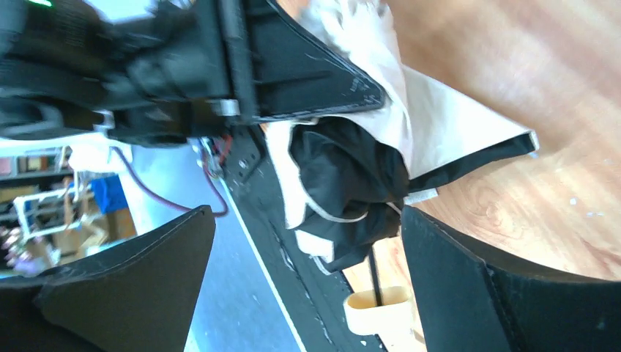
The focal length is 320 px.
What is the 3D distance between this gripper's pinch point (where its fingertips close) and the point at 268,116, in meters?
0.070

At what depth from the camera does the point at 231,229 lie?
48.9 centimetres

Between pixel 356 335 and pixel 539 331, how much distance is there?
313 mm

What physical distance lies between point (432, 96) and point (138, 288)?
221 mm

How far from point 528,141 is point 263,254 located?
1.096ft

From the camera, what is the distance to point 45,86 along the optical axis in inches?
6.48

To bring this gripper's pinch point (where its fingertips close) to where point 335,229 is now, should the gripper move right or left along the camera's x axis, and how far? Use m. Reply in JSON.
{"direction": "right", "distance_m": 0.023}

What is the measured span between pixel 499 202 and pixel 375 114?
0.118 m

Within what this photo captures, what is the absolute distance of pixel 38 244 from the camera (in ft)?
9.840

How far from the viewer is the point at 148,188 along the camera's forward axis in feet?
2.429

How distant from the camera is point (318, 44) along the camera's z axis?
18.3 cm

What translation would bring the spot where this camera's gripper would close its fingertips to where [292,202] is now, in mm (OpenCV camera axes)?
(-4, 0, 57)

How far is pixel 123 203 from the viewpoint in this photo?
8.655ft

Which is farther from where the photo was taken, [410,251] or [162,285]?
[410,251]

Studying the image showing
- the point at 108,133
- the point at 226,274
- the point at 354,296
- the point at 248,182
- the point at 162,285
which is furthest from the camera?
the point at 226,274

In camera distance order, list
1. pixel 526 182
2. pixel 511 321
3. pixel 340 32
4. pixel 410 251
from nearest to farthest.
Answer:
pixel 511 321
pixel 410 251
pixel 340 32
pixel 526 182

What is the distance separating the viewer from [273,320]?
17.20 inches

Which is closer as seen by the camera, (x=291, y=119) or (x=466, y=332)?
(x=466, y=332)

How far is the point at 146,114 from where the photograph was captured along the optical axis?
346 millimetres

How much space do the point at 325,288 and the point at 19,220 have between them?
3766 mm

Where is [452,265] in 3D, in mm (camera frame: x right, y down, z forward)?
(41, 26, 89)

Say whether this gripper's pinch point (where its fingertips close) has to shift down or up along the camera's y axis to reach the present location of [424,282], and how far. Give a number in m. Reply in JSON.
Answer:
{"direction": "down", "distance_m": 0.020}

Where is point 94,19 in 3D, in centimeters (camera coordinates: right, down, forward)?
(-11.5, -8.4, 16.8)

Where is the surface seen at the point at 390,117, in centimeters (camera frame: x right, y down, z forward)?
(5.2, -3.5, 19.6)

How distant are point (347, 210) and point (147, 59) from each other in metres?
0.155

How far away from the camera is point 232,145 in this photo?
1.481 ft

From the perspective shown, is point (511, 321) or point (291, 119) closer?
point (511, 321)
